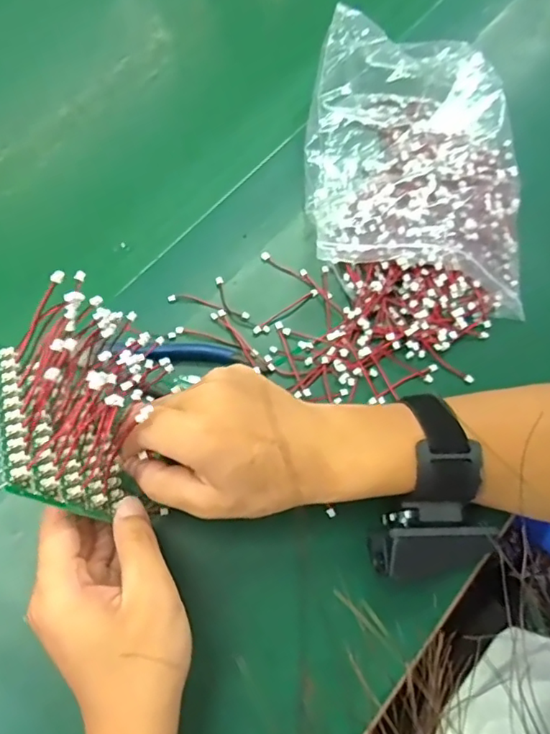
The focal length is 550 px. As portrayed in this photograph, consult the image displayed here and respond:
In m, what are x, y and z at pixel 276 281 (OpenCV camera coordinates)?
(0.000, -0.061, 0.406)

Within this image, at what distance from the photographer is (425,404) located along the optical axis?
0.329m

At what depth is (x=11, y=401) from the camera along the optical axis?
0.250 meters

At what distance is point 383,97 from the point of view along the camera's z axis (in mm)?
479

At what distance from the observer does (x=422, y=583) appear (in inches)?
13.48

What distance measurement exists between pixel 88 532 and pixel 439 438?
0.642 ft

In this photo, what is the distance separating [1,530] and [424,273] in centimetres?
32.3

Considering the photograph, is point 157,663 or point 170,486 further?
point 170,486

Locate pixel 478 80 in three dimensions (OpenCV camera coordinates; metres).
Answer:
(0.160, -0.226, 0.469)

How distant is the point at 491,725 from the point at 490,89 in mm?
501

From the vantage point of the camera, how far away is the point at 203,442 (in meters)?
0.261

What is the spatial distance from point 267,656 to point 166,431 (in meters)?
0.161

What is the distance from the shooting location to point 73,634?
233mm

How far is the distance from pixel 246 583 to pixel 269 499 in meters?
0.088

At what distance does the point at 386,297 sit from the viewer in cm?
39.7

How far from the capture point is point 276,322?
0.389 metres

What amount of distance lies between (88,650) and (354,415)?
17.9 centimetres

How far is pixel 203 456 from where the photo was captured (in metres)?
0.264

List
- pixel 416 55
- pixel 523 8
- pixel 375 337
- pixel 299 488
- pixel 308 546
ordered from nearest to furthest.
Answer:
pixel 299 488 → pixel 308 546 → pixel 375 337 → pixel 416 55 → pixel 523 8

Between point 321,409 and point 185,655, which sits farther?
point 321,409

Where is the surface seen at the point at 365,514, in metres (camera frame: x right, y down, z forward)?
(0.055, 0.090, 0.337)

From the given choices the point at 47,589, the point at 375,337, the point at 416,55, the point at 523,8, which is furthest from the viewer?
the point at 523,8

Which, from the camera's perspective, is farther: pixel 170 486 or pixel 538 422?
pixel 538 422
